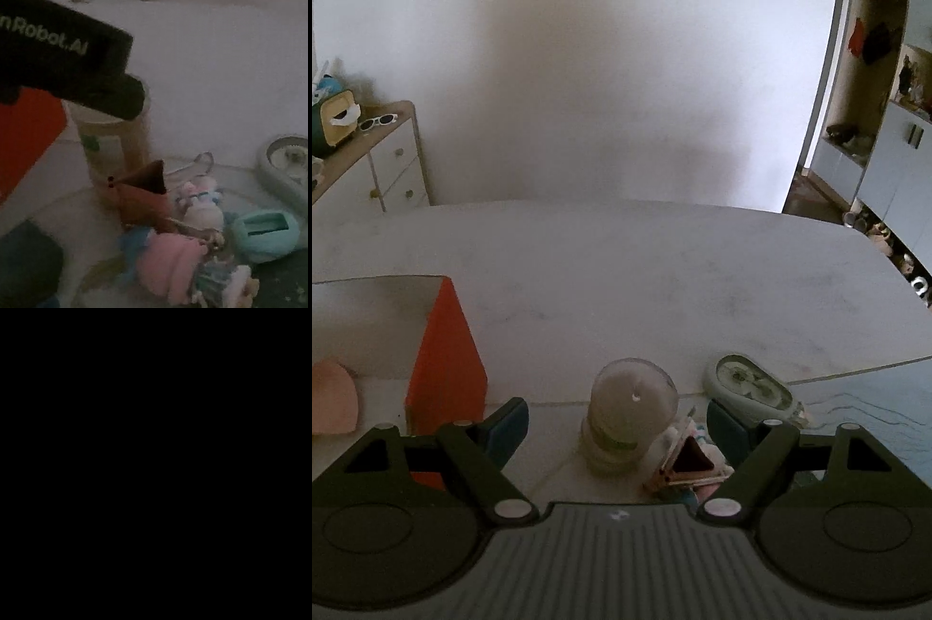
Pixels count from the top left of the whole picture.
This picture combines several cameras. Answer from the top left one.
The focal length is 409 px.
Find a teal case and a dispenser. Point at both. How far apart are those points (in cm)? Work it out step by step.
Teal case: at (265, 235), depth ≈ 21.1 cm
Dispenser: at (306, 172), depth ≈ 24.9 cm
Difference across the image ≈ 4.9 cm
Depth difference = 24.9 − 21.1 = 3.8 cm
Total distance = √(difference across the image² + depth difference²) = √(4.9² + 3.8²) = 6.2 cm
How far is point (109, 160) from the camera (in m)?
0.22
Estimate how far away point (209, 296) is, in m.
0.20
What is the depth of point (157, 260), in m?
0.20
